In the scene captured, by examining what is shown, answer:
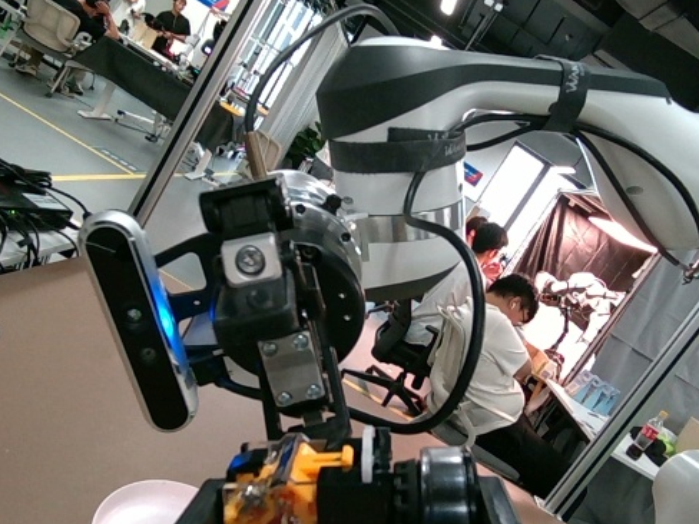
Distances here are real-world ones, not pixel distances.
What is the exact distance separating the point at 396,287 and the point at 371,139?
0.094m

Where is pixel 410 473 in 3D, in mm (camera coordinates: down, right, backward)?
(54, 16, -138)

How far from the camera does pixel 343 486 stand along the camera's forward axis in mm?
132

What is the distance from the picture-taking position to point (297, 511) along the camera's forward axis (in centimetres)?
13.2

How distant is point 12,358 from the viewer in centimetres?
76.4

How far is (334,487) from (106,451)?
65.9cm

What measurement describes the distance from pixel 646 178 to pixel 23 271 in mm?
987

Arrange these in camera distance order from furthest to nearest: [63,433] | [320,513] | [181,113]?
[181,113] → [63,433] → [320,513]

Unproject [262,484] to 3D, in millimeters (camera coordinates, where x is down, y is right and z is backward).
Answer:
(54, -21, -134)

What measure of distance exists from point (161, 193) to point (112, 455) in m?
0.657

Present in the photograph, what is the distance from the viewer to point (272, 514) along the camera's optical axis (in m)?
0.131

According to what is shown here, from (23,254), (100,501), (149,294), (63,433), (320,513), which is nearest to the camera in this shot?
(320,513)

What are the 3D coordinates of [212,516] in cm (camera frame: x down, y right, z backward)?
(6.4, -3.4, -13.8)

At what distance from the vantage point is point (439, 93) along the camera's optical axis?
0.331 metres

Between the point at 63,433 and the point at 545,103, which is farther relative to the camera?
the point at 63,433

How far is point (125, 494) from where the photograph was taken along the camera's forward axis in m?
0.620

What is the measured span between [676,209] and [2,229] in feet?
3.367

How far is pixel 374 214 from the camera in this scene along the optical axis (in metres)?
0.352

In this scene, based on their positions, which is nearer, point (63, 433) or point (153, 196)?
point (63, 433)

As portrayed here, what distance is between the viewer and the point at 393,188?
34.5 cm

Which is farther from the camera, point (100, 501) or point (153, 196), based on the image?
point (153, 196)

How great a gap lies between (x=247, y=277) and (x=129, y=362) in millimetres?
61

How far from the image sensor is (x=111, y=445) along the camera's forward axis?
2.321ft
